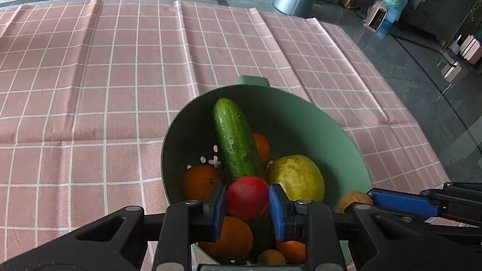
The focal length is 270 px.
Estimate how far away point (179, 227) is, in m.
0.083
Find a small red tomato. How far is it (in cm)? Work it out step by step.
Location: (248, 194)
Endpoints: (247, 176), (247, 219)
Span in the image = 219 − 176 = 43 px
Actual span ≈ 2.6 cm
Distance = focal length × actual span ÷ span in the image = 270 × 2.6 ÷ 43 = 16.3 cm
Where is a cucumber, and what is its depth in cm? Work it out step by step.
Location: (240, 155)
Endpoints: (219, 145), (252, 135)
Span in the image = √((252 − 219)² + (145 − 135)²) = 34 px
Actual span ≈ 3.1 cm
Distance = focal length × actual span ÷ span in the image = 270 × 3.1 ÷ 34 = 24.6 cm
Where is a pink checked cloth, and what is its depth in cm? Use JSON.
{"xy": [70, 94], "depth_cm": 28.3}
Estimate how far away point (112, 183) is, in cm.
24.1
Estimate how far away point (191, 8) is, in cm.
49.0
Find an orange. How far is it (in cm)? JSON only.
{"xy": [199, 179], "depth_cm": 23.7}
